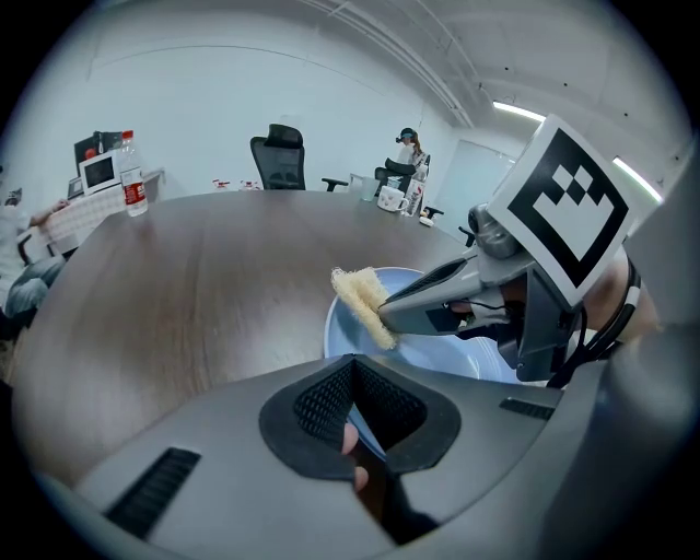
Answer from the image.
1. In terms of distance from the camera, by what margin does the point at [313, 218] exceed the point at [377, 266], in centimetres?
It's 11.3 cm farther away.
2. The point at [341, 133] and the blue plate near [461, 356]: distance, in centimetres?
It's about 322.5 cm.
